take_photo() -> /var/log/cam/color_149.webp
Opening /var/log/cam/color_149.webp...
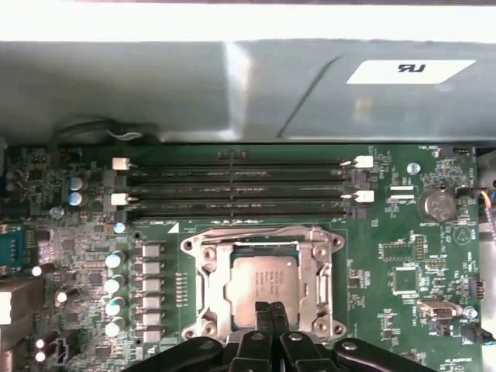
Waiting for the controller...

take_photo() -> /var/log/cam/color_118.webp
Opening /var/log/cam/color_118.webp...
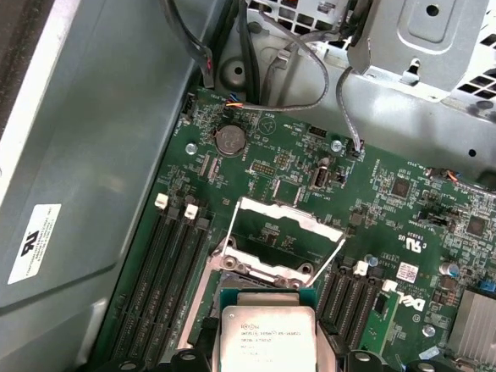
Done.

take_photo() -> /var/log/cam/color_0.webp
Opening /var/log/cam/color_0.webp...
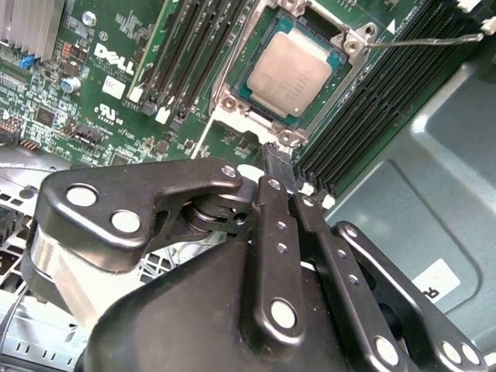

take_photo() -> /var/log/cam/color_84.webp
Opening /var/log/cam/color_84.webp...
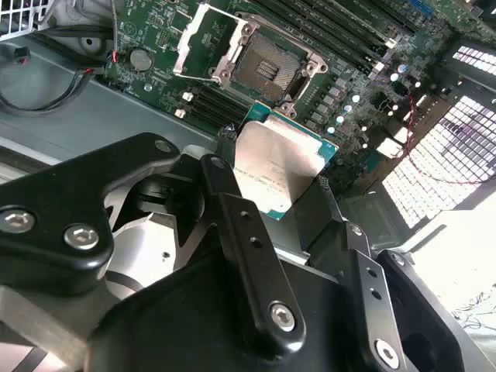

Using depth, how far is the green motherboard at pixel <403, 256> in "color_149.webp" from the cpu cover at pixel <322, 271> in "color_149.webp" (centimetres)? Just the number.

5.7

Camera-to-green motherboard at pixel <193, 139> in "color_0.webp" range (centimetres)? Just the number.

22.6

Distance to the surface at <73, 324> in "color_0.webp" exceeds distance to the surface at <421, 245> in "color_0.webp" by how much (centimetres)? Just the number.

5.3

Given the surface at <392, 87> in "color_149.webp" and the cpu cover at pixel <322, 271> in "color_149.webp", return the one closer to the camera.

surface at <392, 87> in "color_149.webp"

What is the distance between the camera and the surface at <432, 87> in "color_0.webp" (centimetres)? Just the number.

20.3

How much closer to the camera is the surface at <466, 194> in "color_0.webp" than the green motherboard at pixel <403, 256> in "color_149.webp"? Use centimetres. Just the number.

4.6

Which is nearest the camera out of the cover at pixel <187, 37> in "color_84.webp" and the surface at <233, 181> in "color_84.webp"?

surface at <233, 181> in "color_84.webp"

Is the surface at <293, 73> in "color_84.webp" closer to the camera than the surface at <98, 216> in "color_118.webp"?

no

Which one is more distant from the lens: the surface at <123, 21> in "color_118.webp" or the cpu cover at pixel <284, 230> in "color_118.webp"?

cpu cover at pixel <284, 230> in "color_118.webp"

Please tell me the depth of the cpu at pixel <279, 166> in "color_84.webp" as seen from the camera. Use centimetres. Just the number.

16.1

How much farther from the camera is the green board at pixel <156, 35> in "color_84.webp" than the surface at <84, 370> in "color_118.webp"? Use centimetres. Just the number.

6.5

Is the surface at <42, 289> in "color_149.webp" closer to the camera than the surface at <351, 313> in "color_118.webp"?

yes

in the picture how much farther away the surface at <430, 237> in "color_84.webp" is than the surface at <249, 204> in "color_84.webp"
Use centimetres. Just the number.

15.5

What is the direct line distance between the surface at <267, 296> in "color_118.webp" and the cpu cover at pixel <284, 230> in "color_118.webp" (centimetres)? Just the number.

7.6

